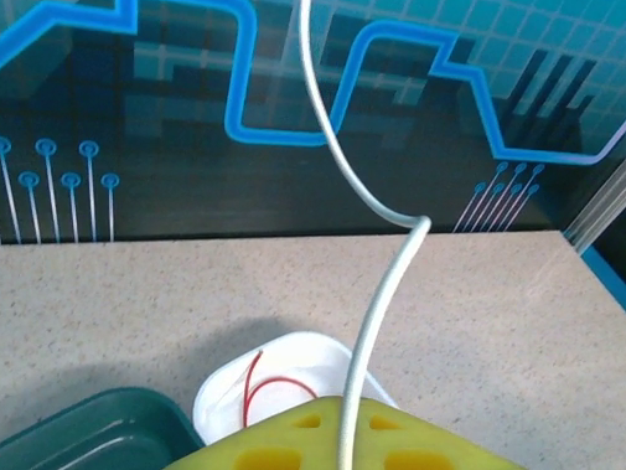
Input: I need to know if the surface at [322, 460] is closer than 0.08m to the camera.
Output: Yes
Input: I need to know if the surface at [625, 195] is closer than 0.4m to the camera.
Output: No
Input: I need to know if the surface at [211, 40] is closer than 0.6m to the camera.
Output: Yes
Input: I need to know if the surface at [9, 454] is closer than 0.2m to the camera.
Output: No
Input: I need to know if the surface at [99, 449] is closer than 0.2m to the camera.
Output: No
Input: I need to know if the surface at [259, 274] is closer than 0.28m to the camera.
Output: No
